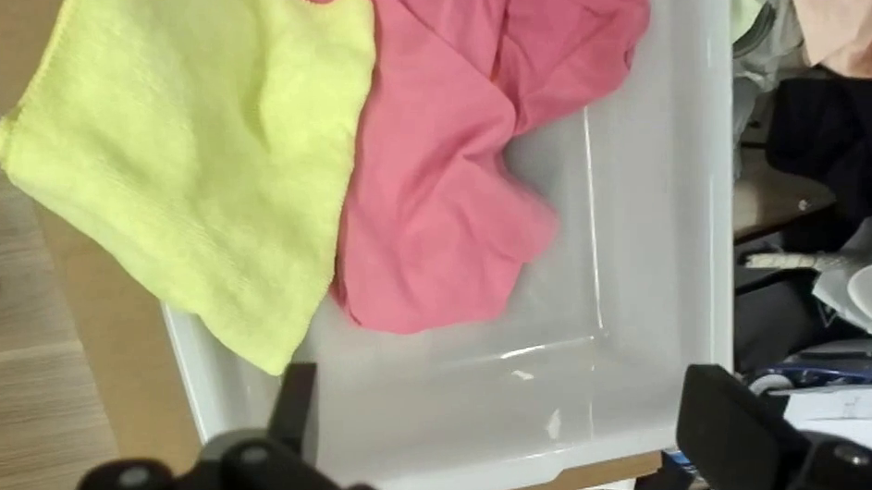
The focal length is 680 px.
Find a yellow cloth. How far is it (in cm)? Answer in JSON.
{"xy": [175, 133], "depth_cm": 27.6}
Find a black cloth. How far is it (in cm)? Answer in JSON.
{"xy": [865, 135], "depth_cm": 58.7}
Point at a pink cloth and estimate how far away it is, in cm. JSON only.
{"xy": [512, 31], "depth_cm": 36.9}
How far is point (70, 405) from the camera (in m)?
0.70
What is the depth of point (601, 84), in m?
0.35
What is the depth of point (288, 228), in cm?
32.1
